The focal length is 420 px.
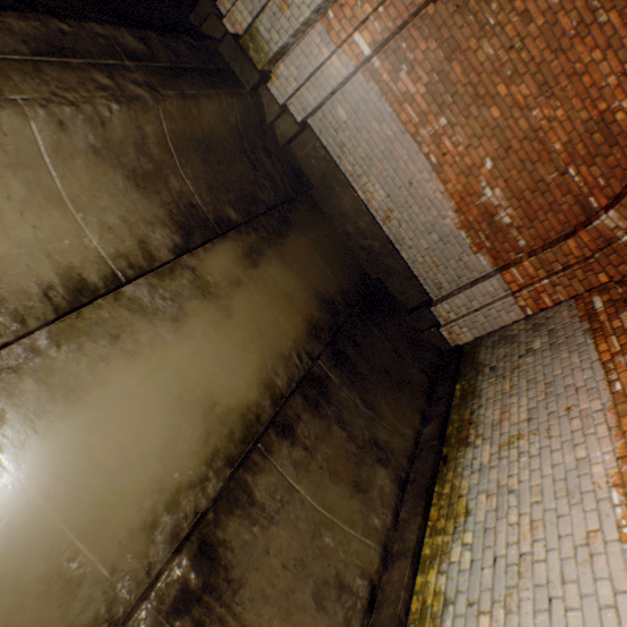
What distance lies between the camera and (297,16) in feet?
15.3

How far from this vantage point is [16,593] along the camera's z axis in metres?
2.28

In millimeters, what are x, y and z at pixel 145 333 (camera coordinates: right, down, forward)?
(-1301, 143, 3384)

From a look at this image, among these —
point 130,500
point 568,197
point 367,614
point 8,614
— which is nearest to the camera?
point 8,614

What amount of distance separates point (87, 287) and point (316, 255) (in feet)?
10.1

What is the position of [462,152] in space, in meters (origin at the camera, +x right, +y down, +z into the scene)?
(1.91, -2.07, 5.21)

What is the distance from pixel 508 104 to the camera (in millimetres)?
4769

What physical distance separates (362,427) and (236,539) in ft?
5.74

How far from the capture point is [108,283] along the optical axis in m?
3.20

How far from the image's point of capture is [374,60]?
5133mm

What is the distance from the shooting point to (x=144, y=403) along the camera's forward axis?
10.3ft

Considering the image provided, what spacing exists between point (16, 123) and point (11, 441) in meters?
2.03

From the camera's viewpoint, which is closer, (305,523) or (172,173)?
(305,523)

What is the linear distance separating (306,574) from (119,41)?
4795mm

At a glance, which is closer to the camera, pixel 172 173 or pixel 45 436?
pixel 45 436

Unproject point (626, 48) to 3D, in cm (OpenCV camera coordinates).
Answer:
(327, -278, 411)

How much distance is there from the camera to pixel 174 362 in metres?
3.46

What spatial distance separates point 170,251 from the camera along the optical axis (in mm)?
3732

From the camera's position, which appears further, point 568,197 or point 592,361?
point 568,197

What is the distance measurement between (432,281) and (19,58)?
517 centimetres

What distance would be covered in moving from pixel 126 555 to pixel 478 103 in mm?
5526

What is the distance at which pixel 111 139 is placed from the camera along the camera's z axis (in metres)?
3.49

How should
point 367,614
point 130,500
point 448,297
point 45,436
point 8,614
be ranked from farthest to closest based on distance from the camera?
point 448,297 > point 367,614 > point 130,500 > point 45,436 > point 8,614
